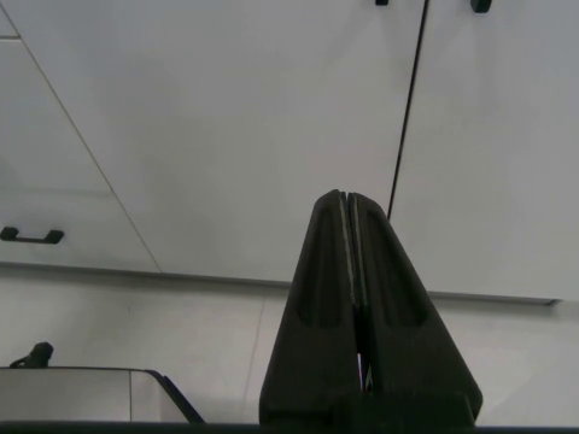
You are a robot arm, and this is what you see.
The range from the camera to pixel column 66, row 57 is 41cm.
The distance of pixel column 146, row 151 from pixel column 519, row 186 is about 46cm.
The distance between the camera and pixel column 361, row 119 comes out to 43cm.
Pixel column 305, row 29 and pixel column 503, row 170 differ in depth, and the closer of them is pixel column 305, row 29.
The range from the camera to pixel column 146, row 151 is 50cm.
